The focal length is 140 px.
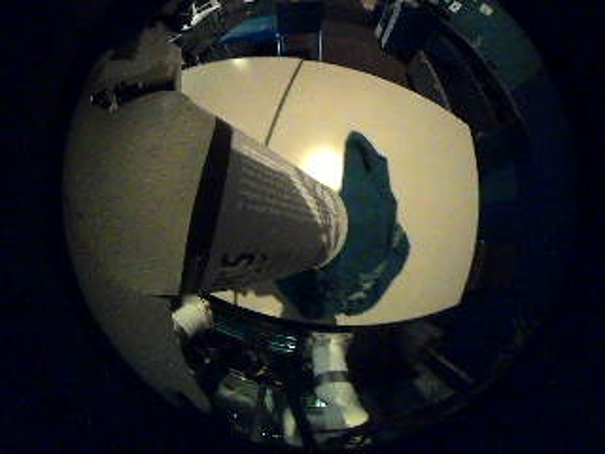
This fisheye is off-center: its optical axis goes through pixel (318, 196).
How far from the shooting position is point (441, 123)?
420 mm

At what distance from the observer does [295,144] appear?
0.366 meters

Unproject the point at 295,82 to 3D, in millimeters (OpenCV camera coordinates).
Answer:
(-85, -365, 412)

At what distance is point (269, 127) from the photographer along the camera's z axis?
0.366 metres

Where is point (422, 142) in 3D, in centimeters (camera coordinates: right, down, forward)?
(33.7, -15.3, 39.6)

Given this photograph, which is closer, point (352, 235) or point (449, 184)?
point (352, 235)

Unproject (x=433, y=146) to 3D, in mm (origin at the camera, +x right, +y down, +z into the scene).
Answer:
(390, -146, 397)

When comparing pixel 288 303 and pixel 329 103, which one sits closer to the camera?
pixel 288 303

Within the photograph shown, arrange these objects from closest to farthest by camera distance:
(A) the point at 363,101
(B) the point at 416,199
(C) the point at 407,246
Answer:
(C) the point at 407,246 < (B) the point at 416,199 < (A) the point at 363,101

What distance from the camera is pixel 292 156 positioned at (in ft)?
1.180

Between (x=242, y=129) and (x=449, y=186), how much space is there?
0.676 meters

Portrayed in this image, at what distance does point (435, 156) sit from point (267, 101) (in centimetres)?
57.7

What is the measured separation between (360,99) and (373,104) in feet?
0.156

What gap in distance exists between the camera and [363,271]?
29.6 cm

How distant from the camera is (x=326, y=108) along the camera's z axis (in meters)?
0.395

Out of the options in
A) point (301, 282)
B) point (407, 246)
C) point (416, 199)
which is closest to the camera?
point (301, 282)

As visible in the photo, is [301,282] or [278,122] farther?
[278,122]

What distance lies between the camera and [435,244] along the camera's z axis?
0.336 metres

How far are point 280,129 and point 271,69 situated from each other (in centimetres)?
29.9

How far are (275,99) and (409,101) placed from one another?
48.3 centimetres

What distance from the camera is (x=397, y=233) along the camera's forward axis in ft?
1.041

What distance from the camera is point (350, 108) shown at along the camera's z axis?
0.402 m

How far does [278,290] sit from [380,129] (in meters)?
0.523
